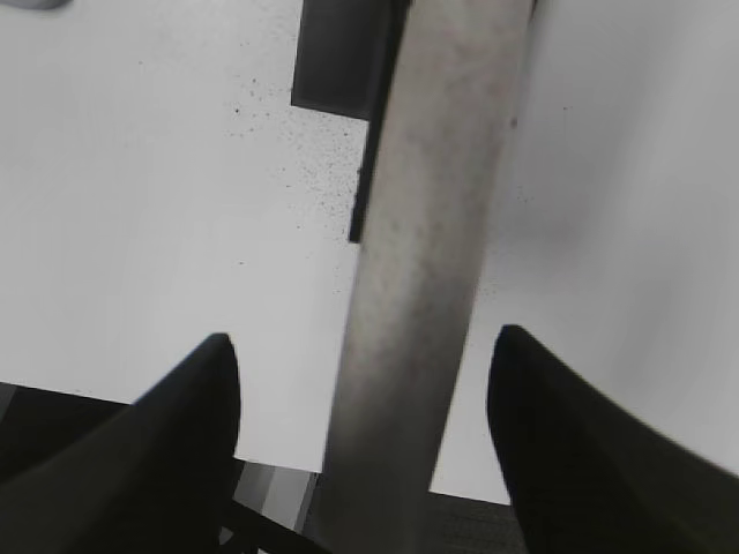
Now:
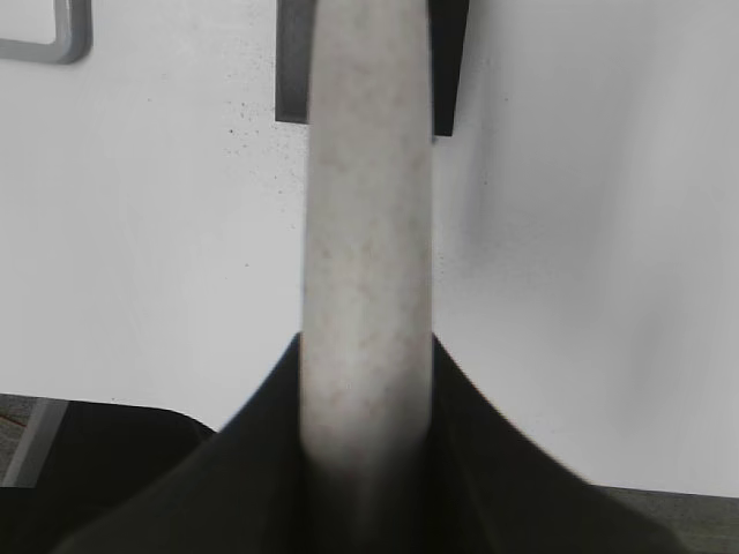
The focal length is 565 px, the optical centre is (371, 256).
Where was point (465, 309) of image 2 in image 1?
[483, 333]
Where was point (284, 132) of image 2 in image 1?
[300, 118]
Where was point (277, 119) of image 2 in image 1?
[293, 103]
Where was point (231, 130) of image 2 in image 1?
[237, 110]
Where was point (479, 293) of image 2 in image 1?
[501, 317]
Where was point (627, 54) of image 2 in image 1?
[713, 69]
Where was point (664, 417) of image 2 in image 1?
hidden
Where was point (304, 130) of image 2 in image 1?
[323, 119]
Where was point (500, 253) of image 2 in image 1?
[531, 277]
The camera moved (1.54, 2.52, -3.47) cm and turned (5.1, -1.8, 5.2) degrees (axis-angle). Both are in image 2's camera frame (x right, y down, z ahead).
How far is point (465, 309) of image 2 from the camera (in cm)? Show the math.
Same point in image 1: (483, 333)
Lens distortion: small
Corrected for the turn = (483, 333) rotated by (-5.1, 1.8, -5.2) degrees = (512, 374)
Shift in y = 374 − 309 = 65 px
Pixels from centre = 374 − 256 = 118 px
Depth = (focal length × move down − pixels from centre × move ahead) ÷ shift = (565 × 2.52 − 118 × (-3.47)) ÷ 65 = (1423.8 − (-409.46)) ÷ 65 = 1833.26 ÷ 65 = 28.2 cm
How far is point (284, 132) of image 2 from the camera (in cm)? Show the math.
Same point in image 1: (300, 118)
Lens distortion: small
Corrected for the turn = (300, 118) rotated by (-5.1, 1.8, -5.2) degrees = (309, 177)
Shift in y = 177 − 132 = 45 px
Pixels from centre = 177 − 256 = -79 px
Depth = (focal length × move down − pixels from centre × move ahead) ÷ shift = (565 × 2.52 − (-79) × (-3.47)) ÷ 45 = (1423.8 − 274.13) ÷ 45 = 1149.67 ÷ 45 = 25.5 cm
